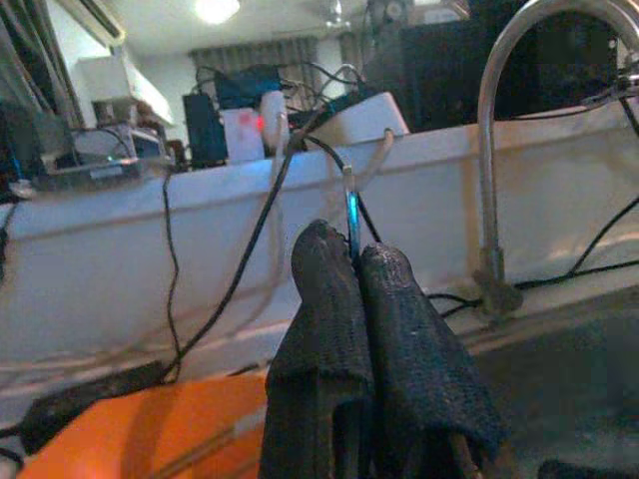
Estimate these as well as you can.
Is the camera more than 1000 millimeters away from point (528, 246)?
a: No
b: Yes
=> a
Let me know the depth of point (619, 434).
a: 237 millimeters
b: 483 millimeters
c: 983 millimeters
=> b
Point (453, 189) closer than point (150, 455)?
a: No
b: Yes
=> a
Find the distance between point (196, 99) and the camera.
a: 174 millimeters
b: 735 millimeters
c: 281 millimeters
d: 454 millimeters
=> d
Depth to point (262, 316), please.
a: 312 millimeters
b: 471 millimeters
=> b
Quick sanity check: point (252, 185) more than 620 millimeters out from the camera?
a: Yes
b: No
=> b
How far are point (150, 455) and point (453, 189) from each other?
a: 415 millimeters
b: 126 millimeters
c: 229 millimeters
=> a
